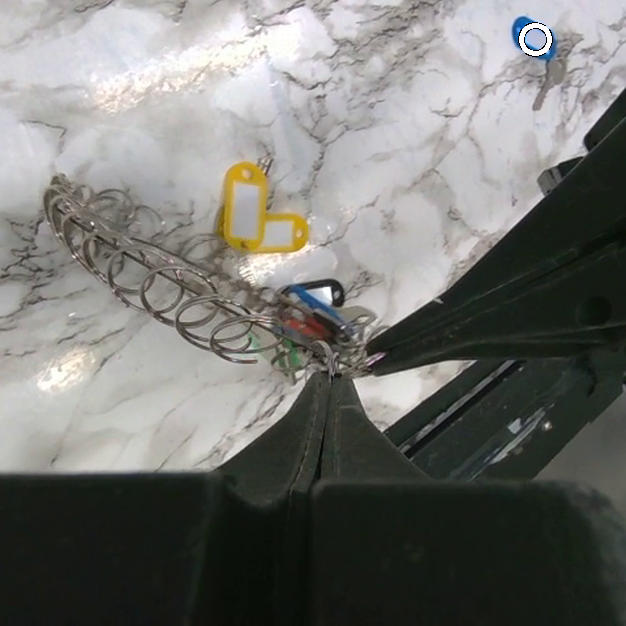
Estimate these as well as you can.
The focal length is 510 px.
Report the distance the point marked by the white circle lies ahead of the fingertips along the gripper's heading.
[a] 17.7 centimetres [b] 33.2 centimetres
[b] 33.2 centimetres
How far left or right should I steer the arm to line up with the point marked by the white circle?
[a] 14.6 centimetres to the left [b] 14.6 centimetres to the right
[b] 14.6 centimetres to the right
